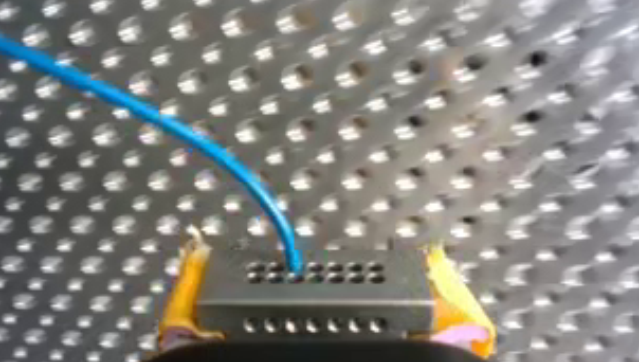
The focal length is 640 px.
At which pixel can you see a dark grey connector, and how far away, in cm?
[314, 284], 11.6 cm

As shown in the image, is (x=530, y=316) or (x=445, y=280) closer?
(x=445, y=280)

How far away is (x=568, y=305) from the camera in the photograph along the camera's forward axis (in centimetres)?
24.6

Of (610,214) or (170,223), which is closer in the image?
(610,214)

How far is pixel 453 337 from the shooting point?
0.114 m

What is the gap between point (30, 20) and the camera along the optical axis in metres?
0.239

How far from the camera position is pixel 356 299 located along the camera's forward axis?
11.2cm

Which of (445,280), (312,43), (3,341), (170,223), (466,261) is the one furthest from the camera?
(3,341)

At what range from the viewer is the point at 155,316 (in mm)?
286

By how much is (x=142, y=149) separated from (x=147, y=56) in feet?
0.125

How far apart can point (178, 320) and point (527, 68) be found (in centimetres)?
15.0

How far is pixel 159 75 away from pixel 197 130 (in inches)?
0.97

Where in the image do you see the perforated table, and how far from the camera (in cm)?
(510,123), 22.2 cm

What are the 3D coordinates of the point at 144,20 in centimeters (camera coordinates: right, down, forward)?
(-6.3, -5.8, 23.1)

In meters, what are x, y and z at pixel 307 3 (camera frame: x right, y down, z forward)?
(-0.004, -0.061, 0.218)

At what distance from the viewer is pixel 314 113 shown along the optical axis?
233 millimetres

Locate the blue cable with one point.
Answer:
(119, 102)

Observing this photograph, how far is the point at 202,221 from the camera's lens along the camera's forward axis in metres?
0.261

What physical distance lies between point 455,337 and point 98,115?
184mm

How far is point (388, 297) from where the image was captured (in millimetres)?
112
